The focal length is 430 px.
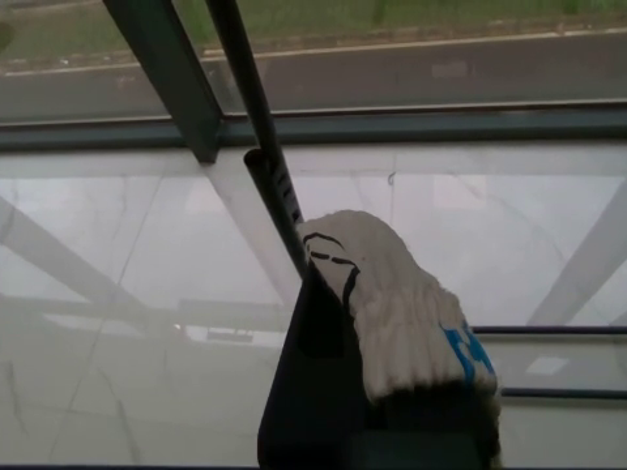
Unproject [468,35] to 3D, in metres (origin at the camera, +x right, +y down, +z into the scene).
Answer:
(0.418, -0.540, 1.146)

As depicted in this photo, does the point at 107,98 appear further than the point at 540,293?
Yes

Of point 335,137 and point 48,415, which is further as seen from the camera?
point 335,137

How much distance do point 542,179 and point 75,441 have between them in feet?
4.85

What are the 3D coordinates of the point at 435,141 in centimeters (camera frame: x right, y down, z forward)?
(39.2, -30.1, 136.7)

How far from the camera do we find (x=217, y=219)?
1.38 meters

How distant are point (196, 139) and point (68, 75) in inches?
19.42

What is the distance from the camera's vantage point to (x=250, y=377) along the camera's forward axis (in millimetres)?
1101

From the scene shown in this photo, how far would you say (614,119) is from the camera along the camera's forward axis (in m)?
1.23

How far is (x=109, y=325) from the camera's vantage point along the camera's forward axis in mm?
1252

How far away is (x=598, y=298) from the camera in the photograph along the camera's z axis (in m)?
1.05

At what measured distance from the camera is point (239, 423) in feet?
3.44

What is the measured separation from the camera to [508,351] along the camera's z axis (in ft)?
3.36

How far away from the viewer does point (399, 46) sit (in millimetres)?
1202

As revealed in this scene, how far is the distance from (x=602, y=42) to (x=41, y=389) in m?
1.80

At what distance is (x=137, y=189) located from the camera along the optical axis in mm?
1504

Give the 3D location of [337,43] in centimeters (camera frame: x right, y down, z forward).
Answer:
(6.9, -55.1, 122.0)

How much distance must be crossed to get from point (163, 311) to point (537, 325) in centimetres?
100.2

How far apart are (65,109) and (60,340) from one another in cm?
86.2

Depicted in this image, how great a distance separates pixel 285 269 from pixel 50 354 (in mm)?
735
